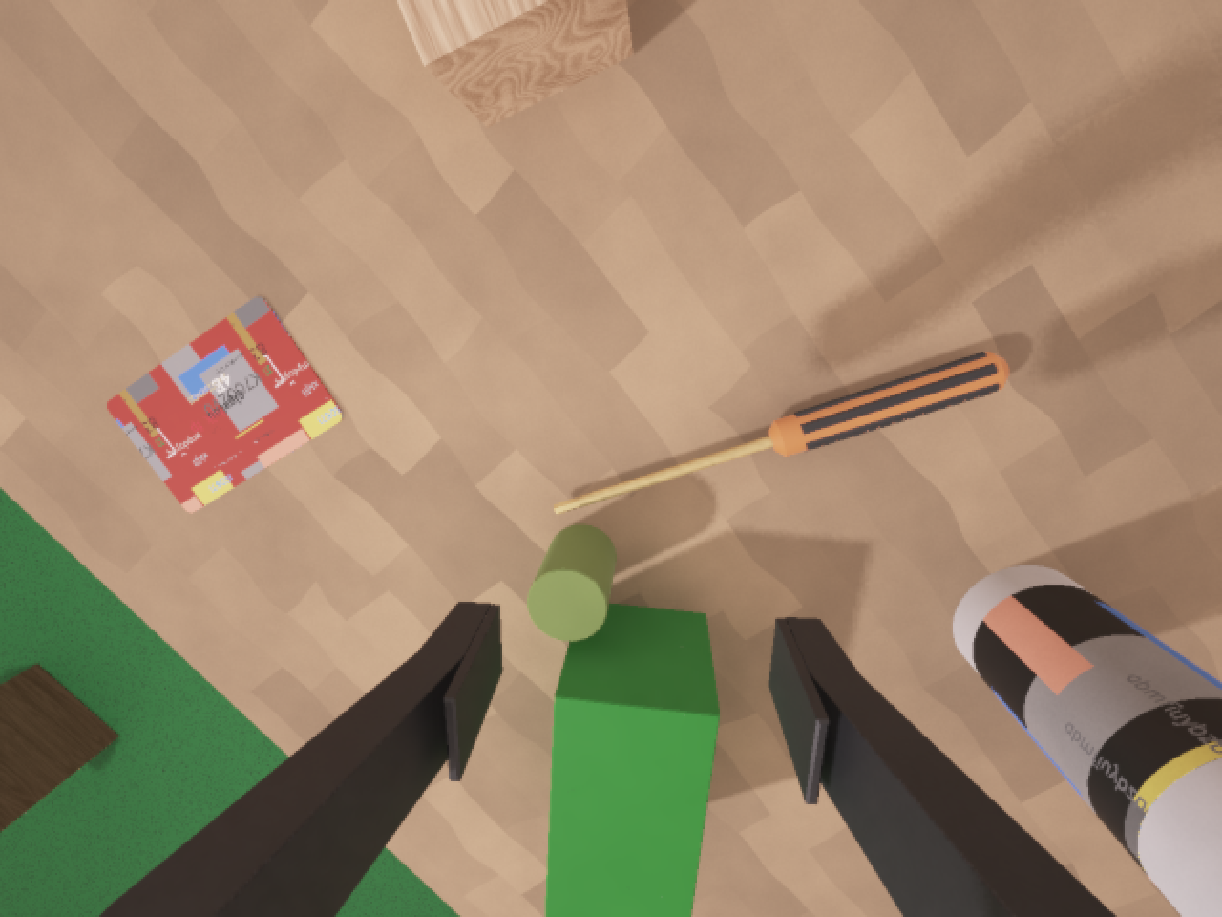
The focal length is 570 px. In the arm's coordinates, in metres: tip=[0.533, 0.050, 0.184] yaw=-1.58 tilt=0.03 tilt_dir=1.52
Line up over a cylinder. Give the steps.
Cylinder: pixel (573, 583)
Spot straight below the gripper: (646, 500)
Error right in the picture ≈ -0.023 m
Error up in the picture ≈ -0.015 m
Picture right, in the arm's axes = (cos(yaw), sin(yaw)) = (cos(-1.58), sin(-1.58)) = (-0.009, -1.000)
Picture up, in the arm's axes = (-sin(yaw), cos(yaw)) = (1.000, -0.009)
Move = error right × picture right + error up × picture up = -0.023 × (-0.009, -1.000) + (-0.015) × (1.000, -0.009) = (-0.015, 0.023) m
New position = tip + move = (0.533, 0.050) + (-0.015, 0.023) = (0.518, 0.073) m
Distance to move = √((-0.015)² + 0.023²) = 0.027 m
Lined up before the move (within 0.02 m)? 0.027 ≥ 0.02, so no
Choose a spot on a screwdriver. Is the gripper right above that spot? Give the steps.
Screwdriver: pixel (842, 419)
Spot straight below the gripper: (646, 500)
Error right in the picture ≈ 0.065 m
Error up in the picture ≈ 0.038 m
Picture right, in the arm's axes = (cos(yaw), sin(yaw)) = (cos(-1.58), sin(-1.58)) = (-0.009, -1.000)
Picture up, in the arm's axes = (-sin(yaw), cos(yaw)) = (1.000, -0.009)
Move = error right × picture right + error up × picture up = 0.065 × (-0.009, -1.000) + 0.038 × (1.000, -0.009) = (0.037, -0.065) m
New position = tip + move = (0.533, 0.050) + (0.037, -0.065) = (0.570, -0.015) m
Distance to move = √(0.037² + (-0.065)²) = 0.075 m
Lined up (within 0.02 m)? 0.075 ≥ 0.02, so no
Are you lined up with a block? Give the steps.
Block: pixel (631, 767)
Spot straight below the gripper: (646, 500)
Error right in the picture ≈ -0.001 m
Error up in the picture ≈ -0.069 m
Picture right, in the arm's axes = (cos(yaw), sin(yaw)) = (cos(-1.58), sin(-1.58)) = (-0.009, -1.000)
Picture up, in the arm's axes = (-sin(yaw), cos(yaw)) = (1.000, -0.009)
Move = error right × picture right + error up × picture up = -0.001 × (-0.009, -1.000) + (-0.069) × (1.000, -0.009) = (-0.069, 0.002) m
New position = tip + move = (0.533, 0.050) + (-0.069, 0.002) = (0.464, 0.052) m
Distance to move = √((-0.069)² + 0.002²) = 0.069 m
Lined up (within 0.02 m)? 0.069 ≥ 0.02, so no
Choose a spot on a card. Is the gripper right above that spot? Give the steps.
Card: pixel (226, 405)
Spot straight below the gripper: (646, 500)
Error right in the picture ≈ -0.167 m
Error up in the picture ≈ 0.032 m
Picture right, in the arm's axes = (cos(yaw), sin(yaw)) = (cos(-1.58), sin(-1.58)) = (-0.009, -1.000)
Picture up, in the arm's axes = (-sin(yaw), cos(yaw)) = (1.000, -0.009)
Move = error right × picture right + error up × picture up = -0.167 × (-0.009, -1.000) + 0.032 × (1.000, -0.009) = (0.034, 0.167) m
New position = tip + move = (0.533, 0.050) + (0.034, 0.167) = (0.567, 0.217) m
Distance to move = √(0.034² + 0.167²) = 0.170 m
Lined up (within 0.02 m)? 0.170 ≥ 0.02, so no
